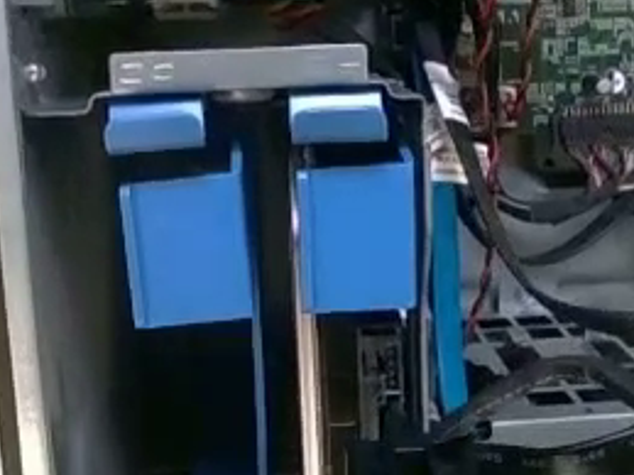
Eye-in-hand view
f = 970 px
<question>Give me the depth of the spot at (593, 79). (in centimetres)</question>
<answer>30.6</answer>
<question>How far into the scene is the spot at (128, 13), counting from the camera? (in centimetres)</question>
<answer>18.7</answer>
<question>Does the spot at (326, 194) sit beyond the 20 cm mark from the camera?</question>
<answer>No.</answer>
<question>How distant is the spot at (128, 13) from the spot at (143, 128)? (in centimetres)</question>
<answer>3.6</answer>
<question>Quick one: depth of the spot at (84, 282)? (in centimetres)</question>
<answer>19.9</answer>
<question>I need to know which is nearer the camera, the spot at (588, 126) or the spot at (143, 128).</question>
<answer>spot at (143, 128)</answer>
